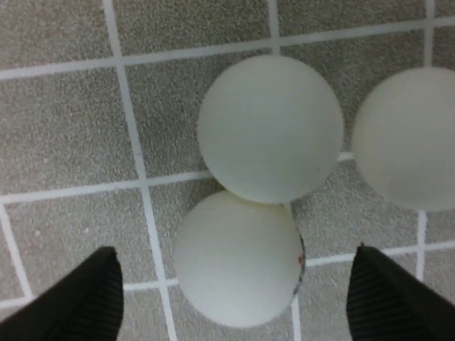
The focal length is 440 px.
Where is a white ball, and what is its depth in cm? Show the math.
Position in the image: (270, 123)
Endpoints: (270, 55), (270, 202)
Apparent span = 202 − 55 = 147 px
Real span ≈ 3.9 cm
Depth = focal length × real span / apparent span = 440 × 3.9 / 147 = 11.7 cm
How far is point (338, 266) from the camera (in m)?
0.16
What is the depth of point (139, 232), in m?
0.15
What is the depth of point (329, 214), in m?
0.15
